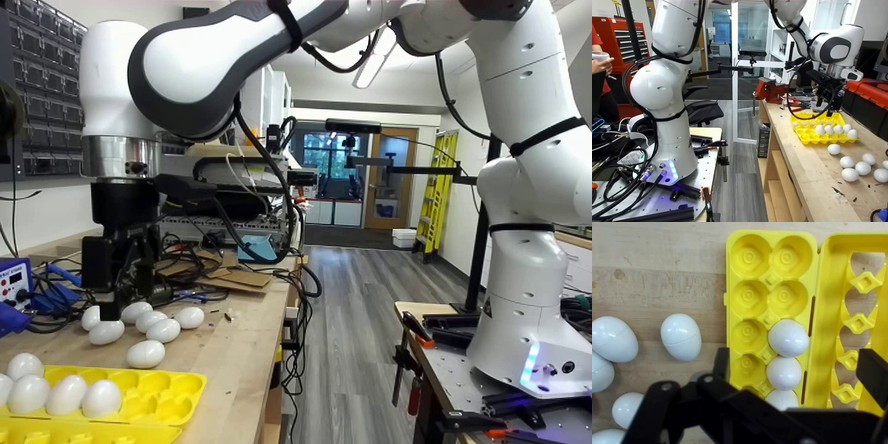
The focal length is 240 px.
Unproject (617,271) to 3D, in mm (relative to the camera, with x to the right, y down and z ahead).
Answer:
(-148, -74, 292)

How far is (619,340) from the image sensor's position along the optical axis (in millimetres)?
280

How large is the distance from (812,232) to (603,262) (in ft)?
0.828

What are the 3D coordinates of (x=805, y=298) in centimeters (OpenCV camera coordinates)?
(8.0, -4.3, 28.8)

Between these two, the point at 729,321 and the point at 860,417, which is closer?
the point at 860,417

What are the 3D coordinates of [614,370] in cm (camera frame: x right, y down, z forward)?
(-17.2, 5.2, 33.3)

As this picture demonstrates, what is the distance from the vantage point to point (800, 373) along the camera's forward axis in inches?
11.54

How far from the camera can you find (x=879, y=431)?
0.073 metres

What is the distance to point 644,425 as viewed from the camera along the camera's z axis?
86 millimetres

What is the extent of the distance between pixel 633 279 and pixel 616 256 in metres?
0.031

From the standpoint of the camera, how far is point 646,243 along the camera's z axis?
28.4 cm

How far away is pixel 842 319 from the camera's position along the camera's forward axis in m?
0.287

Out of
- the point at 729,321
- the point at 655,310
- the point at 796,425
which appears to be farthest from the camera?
the point at 655,310

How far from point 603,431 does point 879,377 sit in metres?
0.364

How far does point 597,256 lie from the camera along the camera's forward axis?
286 millimetres

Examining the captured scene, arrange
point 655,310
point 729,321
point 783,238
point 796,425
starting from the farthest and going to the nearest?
point 655,310
point 729,321
point 783,238
point 796,425

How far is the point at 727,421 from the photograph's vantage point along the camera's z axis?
0.095m

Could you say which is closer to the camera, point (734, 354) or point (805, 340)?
point (805, 340)

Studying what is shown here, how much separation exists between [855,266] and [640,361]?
0.313 meters

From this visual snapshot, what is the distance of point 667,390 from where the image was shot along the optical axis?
105 mm

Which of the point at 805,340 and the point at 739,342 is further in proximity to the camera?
the point at 739,342

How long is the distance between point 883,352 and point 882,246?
0.130 metres

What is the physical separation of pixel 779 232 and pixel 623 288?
198mm
